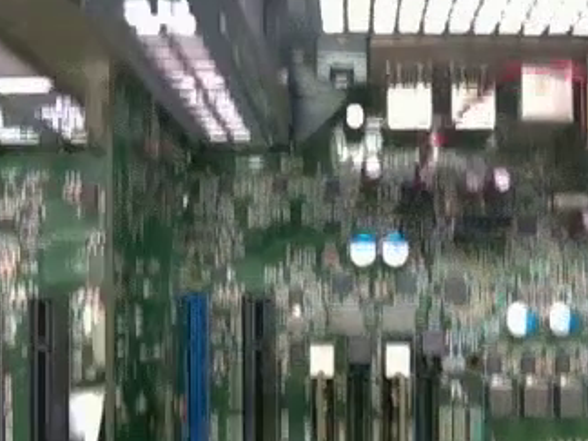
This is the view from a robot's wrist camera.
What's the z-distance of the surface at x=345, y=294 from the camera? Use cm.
21.2 centimeters
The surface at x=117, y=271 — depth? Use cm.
14.9 centimeters
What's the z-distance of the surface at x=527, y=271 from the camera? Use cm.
21.0 centimeters
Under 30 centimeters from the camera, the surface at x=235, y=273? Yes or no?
yes
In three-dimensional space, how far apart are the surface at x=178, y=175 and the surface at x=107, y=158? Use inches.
1.8 inches
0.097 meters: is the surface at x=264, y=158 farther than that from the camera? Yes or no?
yes
